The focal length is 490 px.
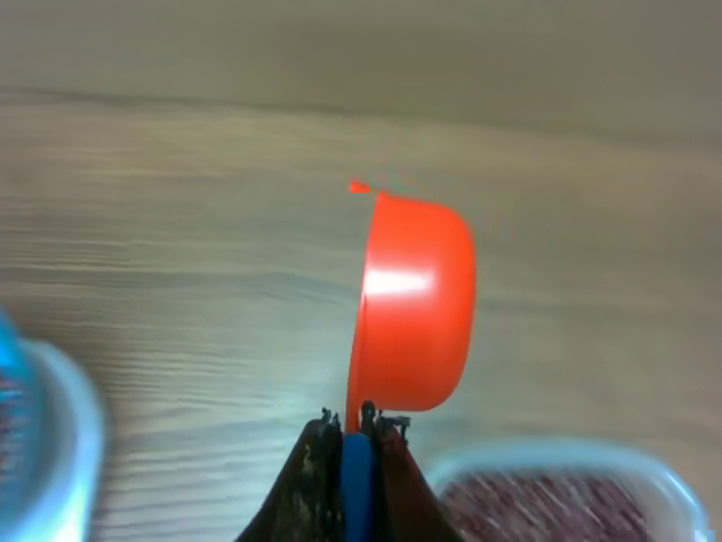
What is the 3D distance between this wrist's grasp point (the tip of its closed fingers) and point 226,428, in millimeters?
255

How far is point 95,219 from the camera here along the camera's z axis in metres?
0.379

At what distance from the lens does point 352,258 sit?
14.77 inches

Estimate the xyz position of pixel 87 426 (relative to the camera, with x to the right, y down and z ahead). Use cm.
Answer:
(-16.1, 9.2, 28.8)

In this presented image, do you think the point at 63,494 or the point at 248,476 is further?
the point at 248,476

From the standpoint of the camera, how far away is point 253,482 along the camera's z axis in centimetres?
31.2

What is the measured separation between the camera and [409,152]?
416 millimetres

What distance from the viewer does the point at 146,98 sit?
1.366 feet

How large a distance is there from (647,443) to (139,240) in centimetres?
39.5

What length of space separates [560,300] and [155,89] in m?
0.371

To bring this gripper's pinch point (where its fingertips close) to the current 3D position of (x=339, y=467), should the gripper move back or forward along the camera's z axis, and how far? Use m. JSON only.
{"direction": "back", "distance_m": 0.022}

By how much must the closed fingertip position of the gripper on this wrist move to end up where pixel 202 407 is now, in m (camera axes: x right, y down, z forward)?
(-0.107, 0.057, 0.233)

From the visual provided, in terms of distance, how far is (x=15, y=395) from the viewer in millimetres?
282

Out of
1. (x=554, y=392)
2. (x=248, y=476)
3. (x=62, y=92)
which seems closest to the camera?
(x=248, y=476)

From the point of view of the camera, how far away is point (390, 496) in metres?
0.064

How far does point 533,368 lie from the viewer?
347 mm

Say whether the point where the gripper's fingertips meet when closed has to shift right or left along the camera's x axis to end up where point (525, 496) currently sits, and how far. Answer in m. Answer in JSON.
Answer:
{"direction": "right", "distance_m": 0.096}

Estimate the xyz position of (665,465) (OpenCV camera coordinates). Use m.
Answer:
(0.205, 0.131, 0.324)

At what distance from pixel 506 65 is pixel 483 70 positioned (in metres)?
0.019

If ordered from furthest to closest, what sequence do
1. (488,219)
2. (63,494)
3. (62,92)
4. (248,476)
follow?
(62,92) → (488,219) → (248,476) → (63,494)

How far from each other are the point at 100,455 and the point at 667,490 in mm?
340

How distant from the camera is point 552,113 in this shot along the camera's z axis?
16.90 inches

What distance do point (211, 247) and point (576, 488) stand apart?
0.972 ft

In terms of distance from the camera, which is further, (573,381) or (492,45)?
(492,45)

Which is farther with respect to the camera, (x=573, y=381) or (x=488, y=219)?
(x=488, y=219)

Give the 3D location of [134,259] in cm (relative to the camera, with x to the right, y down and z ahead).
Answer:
(-17.0, -0.9, 36.7)

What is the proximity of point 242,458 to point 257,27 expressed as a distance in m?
0.319
